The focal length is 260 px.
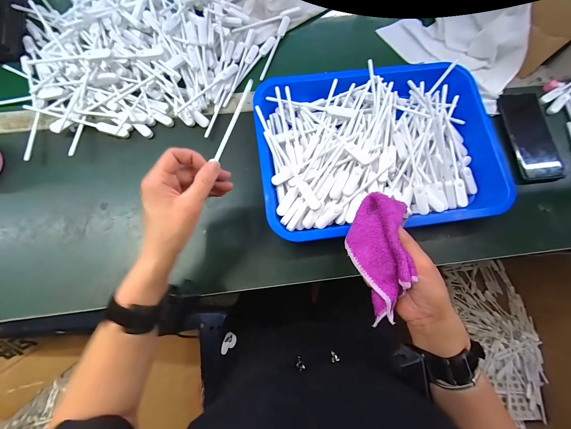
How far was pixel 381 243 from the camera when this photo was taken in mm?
290

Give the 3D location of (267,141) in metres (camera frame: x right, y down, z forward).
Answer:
(-0.028, -0.110, 0.388)

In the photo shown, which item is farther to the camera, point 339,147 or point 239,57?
point 239,57

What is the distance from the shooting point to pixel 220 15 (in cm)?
46.7

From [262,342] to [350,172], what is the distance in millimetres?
354

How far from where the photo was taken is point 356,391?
372 millimetres

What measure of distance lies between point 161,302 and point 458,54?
661 millimetres

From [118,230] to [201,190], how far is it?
0.691ft

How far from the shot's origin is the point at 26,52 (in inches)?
17.98

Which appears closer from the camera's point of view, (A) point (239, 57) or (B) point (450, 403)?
(B) point (450, 403)

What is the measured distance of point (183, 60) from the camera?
1.412 ft

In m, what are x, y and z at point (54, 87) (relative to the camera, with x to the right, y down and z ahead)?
(-0.385, -0.212, 0.429)

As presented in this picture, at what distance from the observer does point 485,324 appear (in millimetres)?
883

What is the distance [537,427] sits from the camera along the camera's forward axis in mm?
770

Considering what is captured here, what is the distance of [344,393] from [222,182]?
0.350 m

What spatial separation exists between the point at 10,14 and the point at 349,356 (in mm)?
828

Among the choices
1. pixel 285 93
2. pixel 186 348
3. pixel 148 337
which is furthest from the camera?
pixel 186 348

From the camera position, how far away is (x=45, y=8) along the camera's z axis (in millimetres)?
494

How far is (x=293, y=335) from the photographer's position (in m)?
0.478

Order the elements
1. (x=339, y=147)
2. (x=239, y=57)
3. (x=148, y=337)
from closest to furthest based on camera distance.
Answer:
1. (x=148, y=337)
2. (x=339, y=147)
3. (x=239, y=57)

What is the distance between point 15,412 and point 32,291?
20.4 cm

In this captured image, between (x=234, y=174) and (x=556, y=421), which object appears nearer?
(x=234, y=174)

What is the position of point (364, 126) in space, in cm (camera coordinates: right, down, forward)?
(12.2, -13.7, 39.9)
